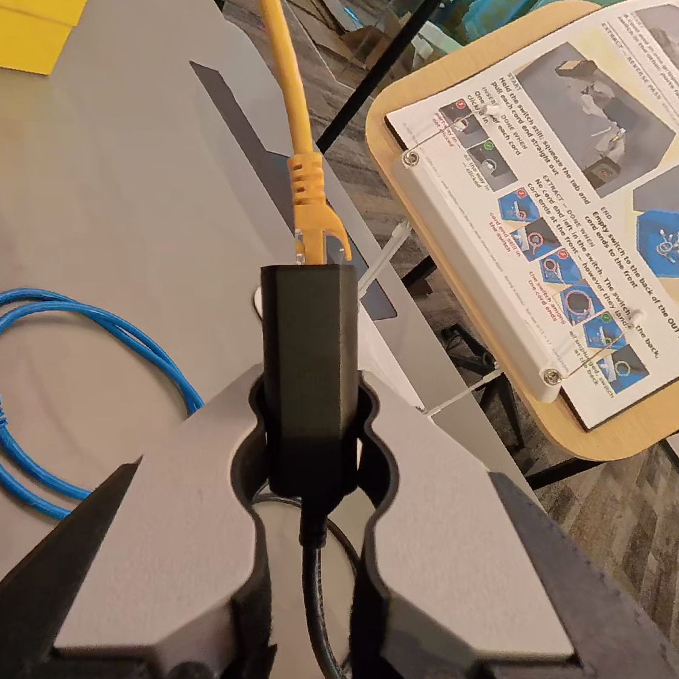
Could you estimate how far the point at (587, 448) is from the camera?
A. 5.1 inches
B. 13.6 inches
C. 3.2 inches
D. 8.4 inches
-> B
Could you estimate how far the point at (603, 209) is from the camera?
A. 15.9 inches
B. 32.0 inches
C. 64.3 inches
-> A
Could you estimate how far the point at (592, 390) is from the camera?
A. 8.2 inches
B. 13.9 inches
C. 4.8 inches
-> B
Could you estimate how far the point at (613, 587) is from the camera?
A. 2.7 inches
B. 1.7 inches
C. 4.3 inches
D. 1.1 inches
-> A
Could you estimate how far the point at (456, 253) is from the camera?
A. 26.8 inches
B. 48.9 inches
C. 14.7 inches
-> C
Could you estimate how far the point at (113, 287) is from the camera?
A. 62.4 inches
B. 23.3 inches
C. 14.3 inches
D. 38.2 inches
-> C
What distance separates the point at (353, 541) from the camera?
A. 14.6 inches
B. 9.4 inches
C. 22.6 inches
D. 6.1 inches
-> A
